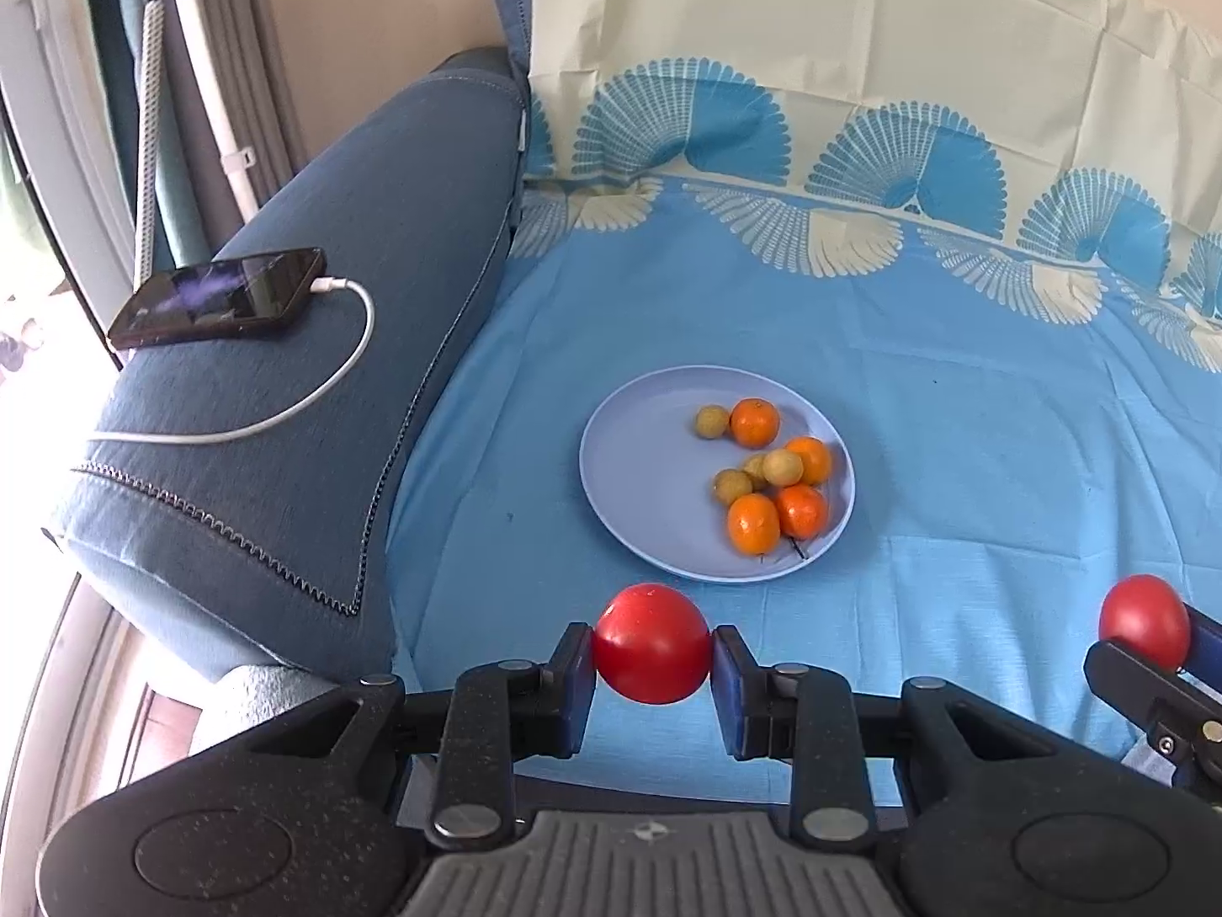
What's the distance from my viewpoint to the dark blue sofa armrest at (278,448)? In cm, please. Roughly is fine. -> The camera is 28 cm from the dark blue sofa armrest at (278,448).
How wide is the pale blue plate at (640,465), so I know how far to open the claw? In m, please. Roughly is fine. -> Probably around 0.19 m.
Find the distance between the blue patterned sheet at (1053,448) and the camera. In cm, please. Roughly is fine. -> I'd estimate 48 cm.
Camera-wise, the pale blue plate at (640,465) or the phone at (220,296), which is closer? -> The phone is nearer the lens.
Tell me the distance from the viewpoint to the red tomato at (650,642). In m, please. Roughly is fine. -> Close to 0.13 m.
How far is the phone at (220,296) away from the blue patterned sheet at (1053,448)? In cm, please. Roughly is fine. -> Close to 66 cm.
